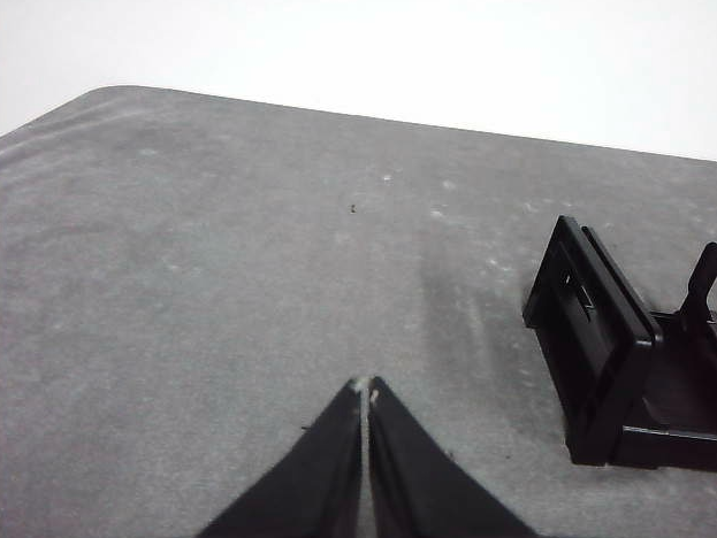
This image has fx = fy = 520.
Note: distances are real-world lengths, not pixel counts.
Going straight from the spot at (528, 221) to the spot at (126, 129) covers 436mm.
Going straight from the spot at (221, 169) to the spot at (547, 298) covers 333mm.
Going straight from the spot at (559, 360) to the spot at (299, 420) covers 154mm.
